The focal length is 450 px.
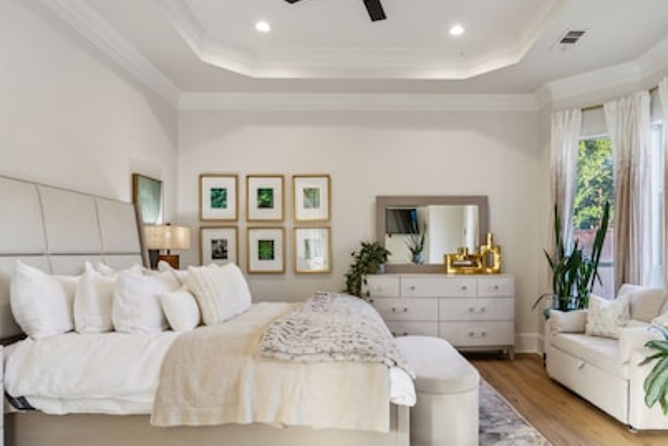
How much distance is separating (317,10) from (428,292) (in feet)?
9.42

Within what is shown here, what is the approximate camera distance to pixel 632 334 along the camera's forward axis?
282 cm

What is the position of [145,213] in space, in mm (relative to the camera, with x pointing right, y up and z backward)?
(-1786, 74, -4482)

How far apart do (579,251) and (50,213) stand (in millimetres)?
4359

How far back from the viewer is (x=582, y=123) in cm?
470

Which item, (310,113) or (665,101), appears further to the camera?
(310,113)

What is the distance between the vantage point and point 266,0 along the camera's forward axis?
12.3 feet

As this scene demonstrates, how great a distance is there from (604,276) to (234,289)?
3.70m

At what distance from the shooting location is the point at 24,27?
3058 millimetres

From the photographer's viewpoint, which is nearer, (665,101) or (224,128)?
(665,101)

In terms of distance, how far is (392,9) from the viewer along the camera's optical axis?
150 inches

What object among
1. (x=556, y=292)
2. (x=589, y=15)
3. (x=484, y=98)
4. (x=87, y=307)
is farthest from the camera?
(x=484, y=98)

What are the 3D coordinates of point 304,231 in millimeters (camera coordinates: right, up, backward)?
(-325, -116, -5290)

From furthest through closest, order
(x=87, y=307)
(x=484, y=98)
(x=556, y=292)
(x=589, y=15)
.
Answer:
(x=484, y=98)
(x=556, y=292)
(x=589, y=15)
(x=87, y=307)

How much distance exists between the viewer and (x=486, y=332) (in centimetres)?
467

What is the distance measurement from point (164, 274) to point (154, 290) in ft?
1.21

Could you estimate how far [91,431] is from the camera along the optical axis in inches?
90.4

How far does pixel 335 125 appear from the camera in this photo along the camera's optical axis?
5354mm

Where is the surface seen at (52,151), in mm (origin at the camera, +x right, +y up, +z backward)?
(-1904, 468, -3272)

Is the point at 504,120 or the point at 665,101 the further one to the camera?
the point at 504,120

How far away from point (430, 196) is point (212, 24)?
9.24 ft

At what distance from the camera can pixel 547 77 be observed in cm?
465

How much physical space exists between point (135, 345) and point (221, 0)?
275 centimetres
